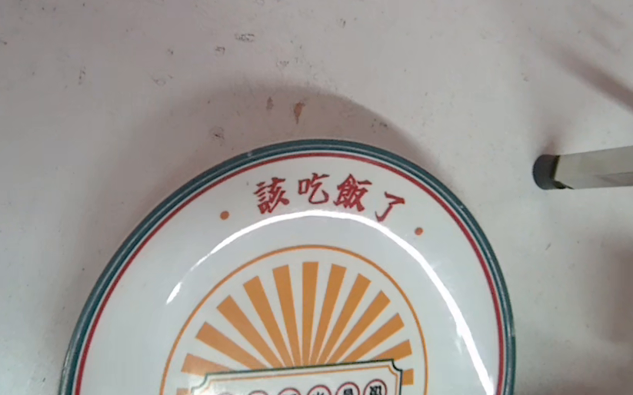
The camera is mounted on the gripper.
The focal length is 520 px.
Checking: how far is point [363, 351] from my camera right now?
About 21.5 centimeters
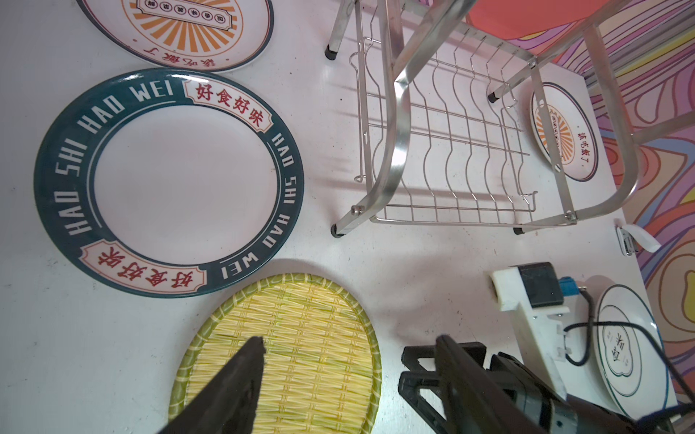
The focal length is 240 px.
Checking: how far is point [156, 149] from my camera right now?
About 22.7 centimeters
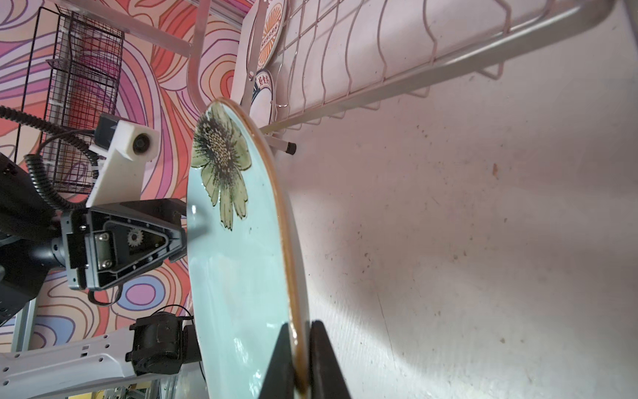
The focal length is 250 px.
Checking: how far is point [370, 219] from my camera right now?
About 22.8 centimeters
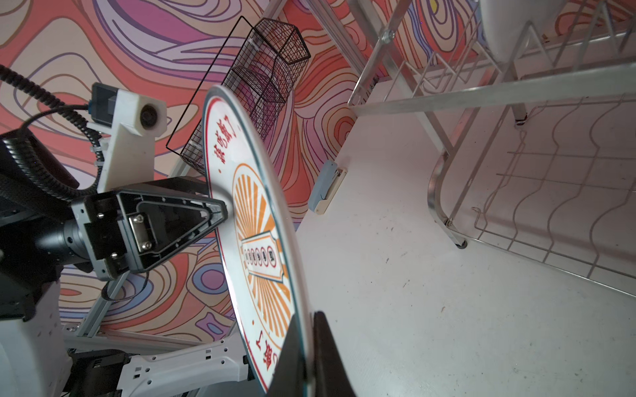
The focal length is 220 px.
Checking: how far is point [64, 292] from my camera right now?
About 52.0 centimeters
